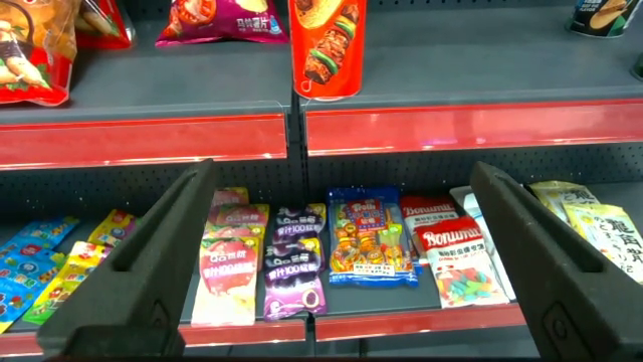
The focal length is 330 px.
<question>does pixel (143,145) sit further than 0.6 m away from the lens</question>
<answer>nope</answer>
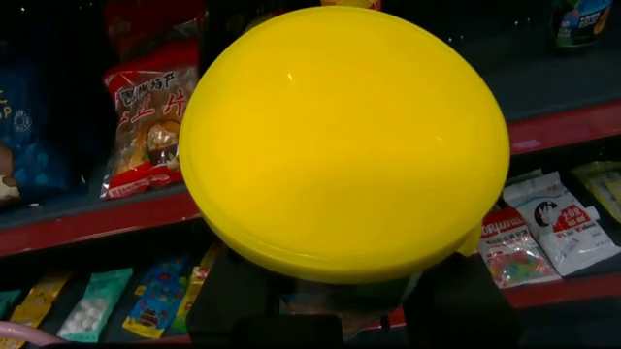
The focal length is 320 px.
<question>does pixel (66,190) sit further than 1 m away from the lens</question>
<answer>nope</answer>
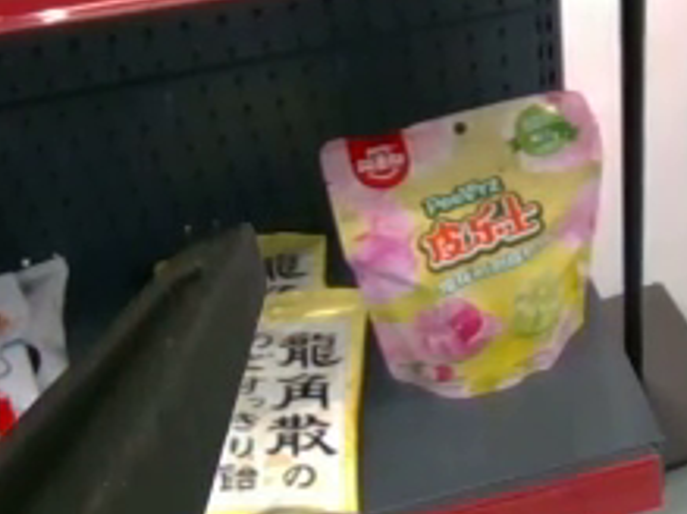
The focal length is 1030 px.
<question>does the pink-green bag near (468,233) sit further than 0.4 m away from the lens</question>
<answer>yep</answer>
